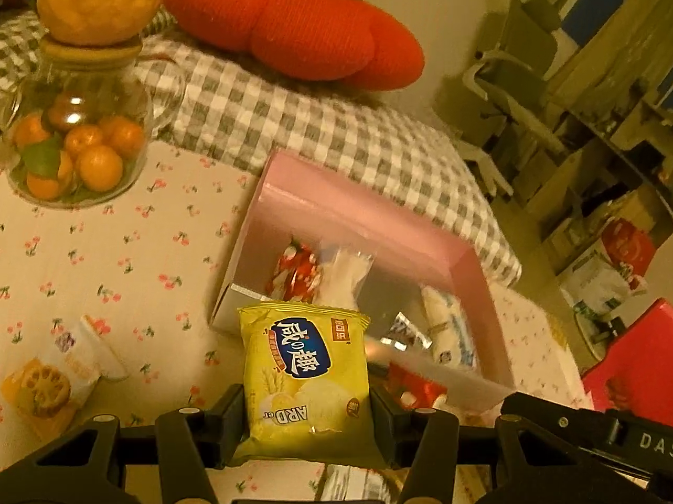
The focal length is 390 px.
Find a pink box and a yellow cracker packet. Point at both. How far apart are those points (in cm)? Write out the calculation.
Pink box: at (305, 201), depth ≈ 40.0 cm
Yellow cracker packet: at (305, 378), depth ≈ 14.8 cm
Offset across the image ≈ 13.5 cm
Depth offset = 40.0 − 14.8 = 25.2 cm
Straight-line distance = √(offset across the image² + depth offset²) = √(13.5² + 25.2²) = 28.6 cm
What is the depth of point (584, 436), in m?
0.137
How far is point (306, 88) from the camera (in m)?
0.431
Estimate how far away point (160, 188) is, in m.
0.323
